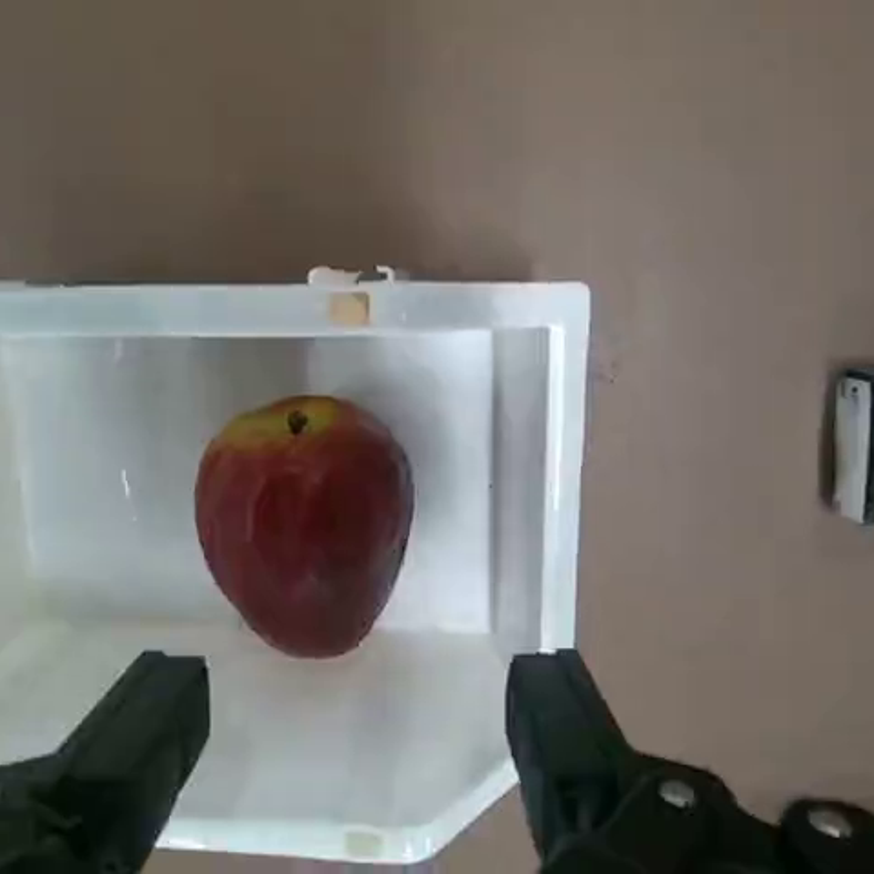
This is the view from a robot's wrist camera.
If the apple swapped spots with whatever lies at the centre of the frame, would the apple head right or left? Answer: right
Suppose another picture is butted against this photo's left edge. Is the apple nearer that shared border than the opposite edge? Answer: yes
